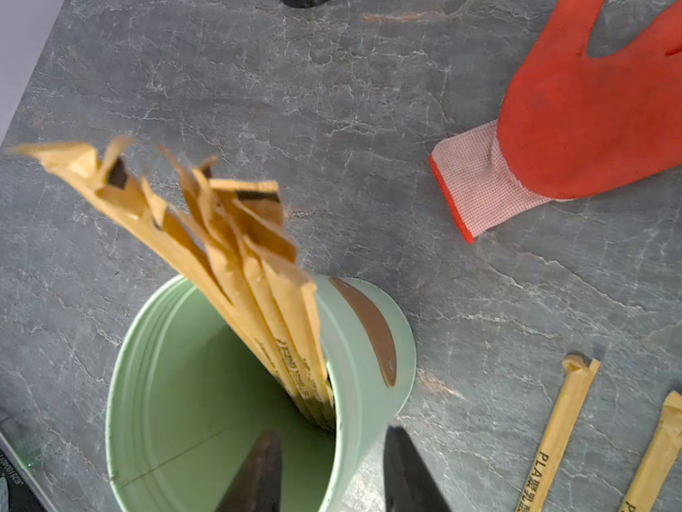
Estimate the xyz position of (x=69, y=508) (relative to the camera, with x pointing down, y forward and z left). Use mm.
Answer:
(226, 360, 262)

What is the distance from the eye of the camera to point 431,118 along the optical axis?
0.914 ft

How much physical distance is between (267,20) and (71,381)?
0.383 meters

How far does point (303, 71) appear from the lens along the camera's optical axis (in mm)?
318

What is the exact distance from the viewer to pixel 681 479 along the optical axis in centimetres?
21.7

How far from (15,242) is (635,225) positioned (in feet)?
1.945

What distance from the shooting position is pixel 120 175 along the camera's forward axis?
3.26 inches

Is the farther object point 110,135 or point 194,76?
point 110,135

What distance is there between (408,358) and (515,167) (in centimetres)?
13.6

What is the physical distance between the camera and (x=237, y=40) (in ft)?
1.132

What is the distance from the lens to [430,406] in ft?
0.858

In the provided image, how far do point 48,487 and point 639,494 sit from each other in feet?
1.607

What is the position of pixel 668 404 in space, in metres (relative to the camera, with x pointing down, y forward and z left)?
(0.077, 0.220, -0.182)

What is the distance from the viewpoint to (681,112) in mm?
219

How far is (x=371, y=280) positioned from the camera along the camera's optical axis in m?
0.282

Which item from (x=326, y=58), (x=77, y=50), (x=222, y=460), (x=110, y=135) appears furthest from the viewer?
(x=77, y=50)

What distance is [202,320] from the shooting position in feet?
0.617

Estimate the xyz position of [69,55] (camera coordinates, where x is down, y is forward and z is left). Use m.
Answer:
(-0.224, 0.428, 0.326)

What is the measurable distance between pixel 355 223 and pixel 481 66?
0.139m

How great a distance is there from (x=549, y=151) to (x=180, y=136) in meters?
0.315

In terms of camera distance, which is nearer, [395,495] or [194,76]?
[395,495]

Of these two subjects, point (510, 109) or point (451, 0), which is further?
point (451, 0)

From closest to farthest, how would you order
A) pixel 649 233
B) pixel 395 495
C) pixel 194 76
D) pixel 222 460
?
pixel 395 495, pixel 222 460, pixel 649 233, pixel 194 76
